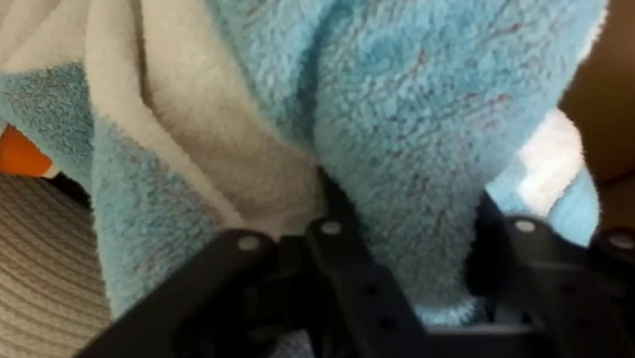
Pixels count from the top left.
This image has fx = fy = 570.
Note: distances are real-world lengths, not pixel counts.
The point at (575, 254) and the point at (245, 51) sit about 8.5 centimeters from each other.
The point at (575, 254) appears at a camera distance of 12.4 centimeters.
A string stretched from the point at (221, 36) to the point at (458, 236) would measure 7.5 centimeters.
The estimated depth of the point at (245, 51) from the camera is 13.1 centimeters.
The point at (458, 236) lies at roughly 13.5 centimeters from the camera.
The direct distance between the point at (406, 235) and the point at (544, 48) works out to 5.1 centimeters.
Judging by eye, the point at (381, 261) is 13.8 centimeters from the camera.
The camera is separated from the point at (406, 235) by 13.5 centimeters.
